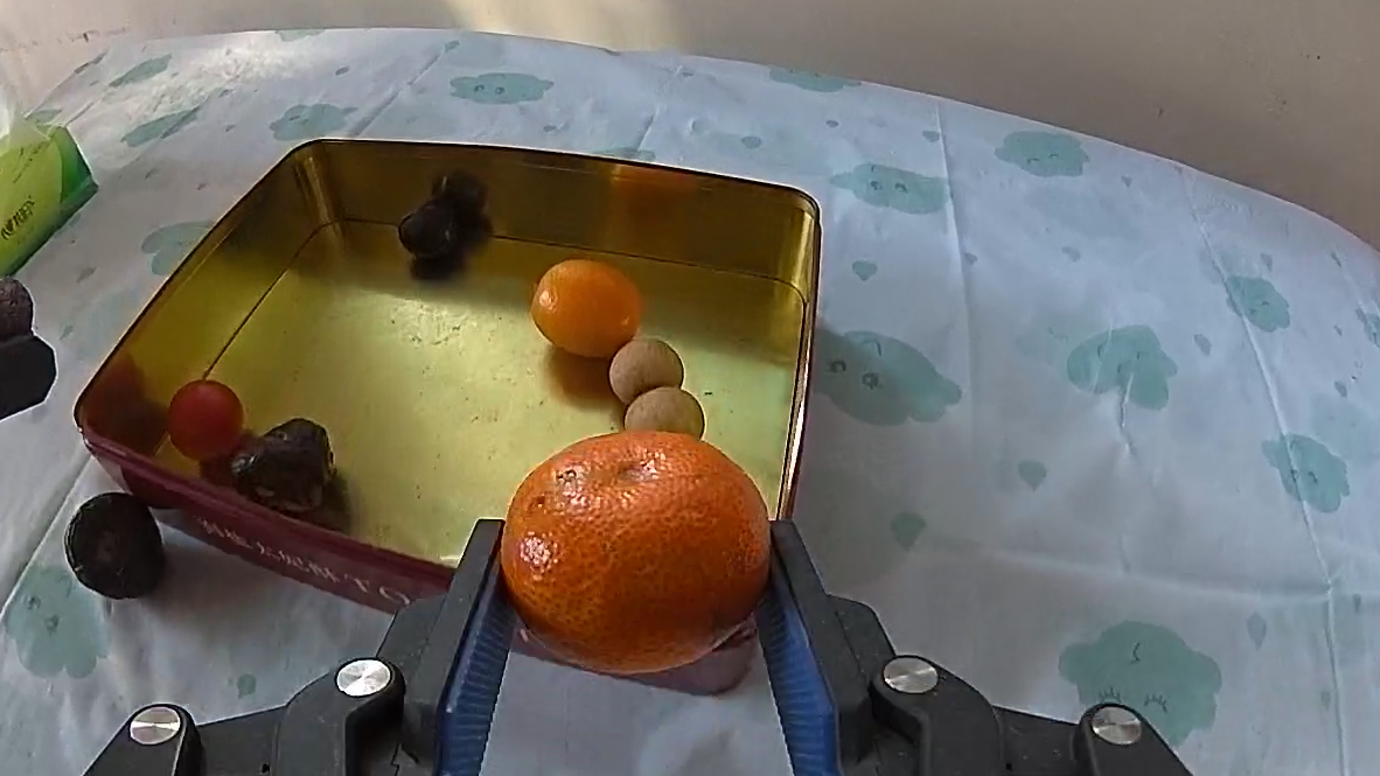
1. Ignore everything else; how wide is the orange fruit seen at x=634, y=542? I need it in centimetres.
About 3.9 cm.
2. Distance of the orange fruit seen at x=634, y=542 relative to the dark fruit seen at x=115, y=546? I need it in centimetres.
About 20.3 cm.
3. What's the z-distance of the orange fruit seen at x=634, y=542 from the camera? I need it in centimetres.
About 9.6 cm.
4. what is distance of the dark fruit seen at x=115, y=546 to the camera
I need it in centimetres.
About 19.1 cm.
